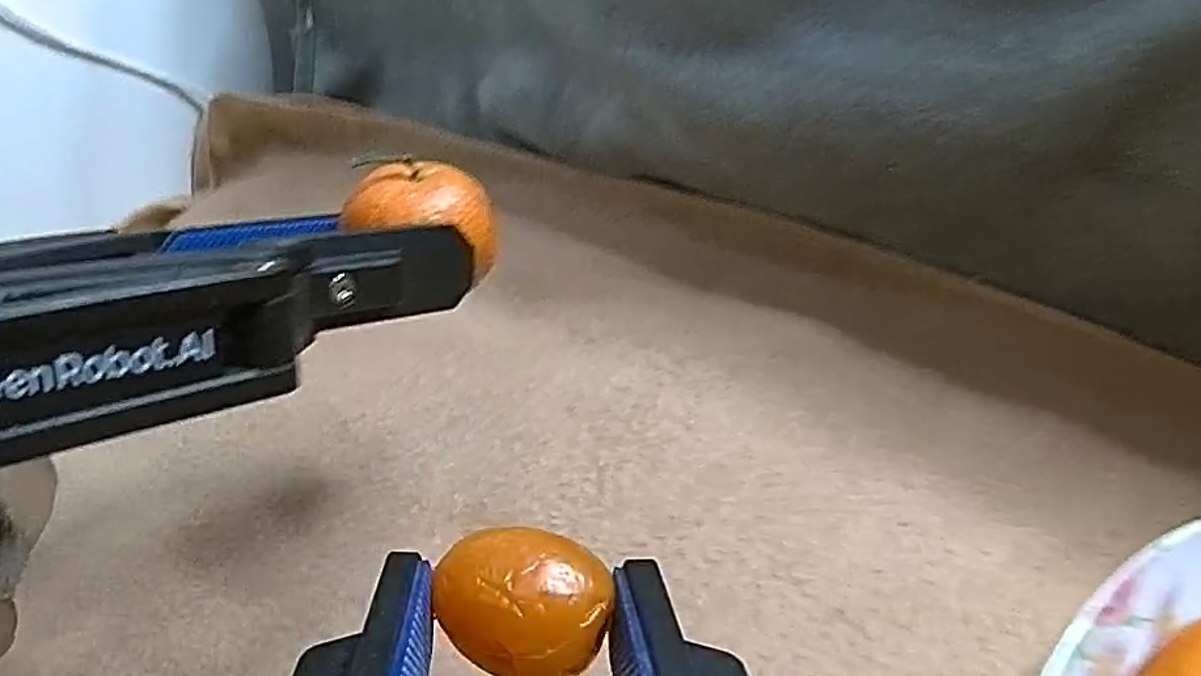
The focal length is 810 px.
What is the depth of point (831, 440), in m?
0.222
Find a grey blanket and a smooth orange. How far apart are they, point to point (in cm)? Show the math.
Grey blanket: pixel (1054, 7), depth ≈ 15.8 cm
Smooth orange: pixel (523, 604), depth ≈ 11.2 cm
Difference in the image plane ≈ 18.9 cm
Depth difference = 15.8 - 11.2 = 4.6 cm
Total distance = √(difference in the image plane² + depth difference²) = √(18.9² + 4.6²) = 19.5 cm
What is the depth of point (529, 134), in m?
0.317
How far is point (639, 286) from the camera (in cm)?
28.2
